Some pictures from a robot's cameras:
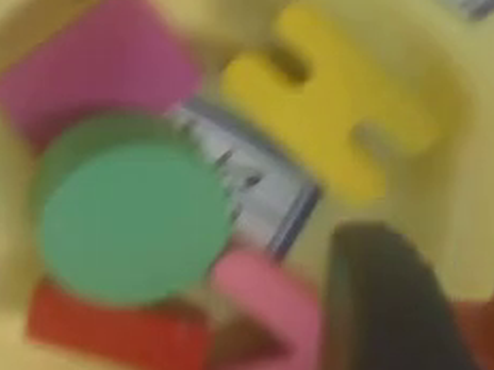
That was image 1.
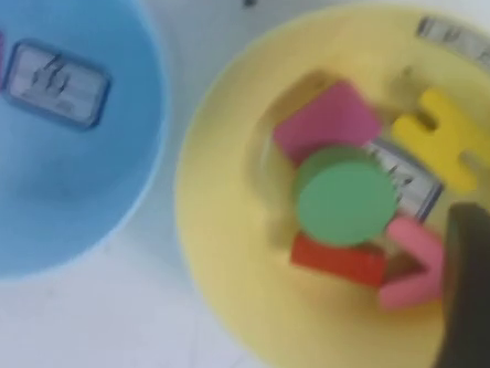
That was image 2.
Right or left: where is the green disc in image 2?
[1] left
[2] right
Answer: 2
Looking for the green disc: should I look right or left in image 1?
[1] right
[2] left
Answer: 2
